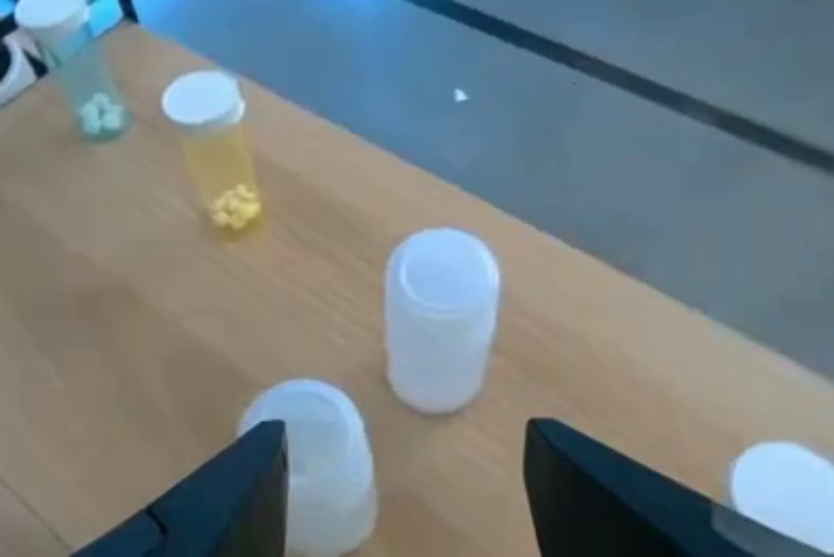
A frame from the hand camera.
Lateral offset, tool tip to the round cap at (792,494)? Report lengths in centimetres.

8.8 cm right.

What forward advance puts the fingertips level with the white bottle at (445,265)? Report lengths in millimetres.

90 mm.

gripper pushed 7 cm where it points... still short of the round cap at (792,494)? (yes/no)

No.

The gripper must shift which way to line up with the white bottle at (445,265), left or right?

Right.

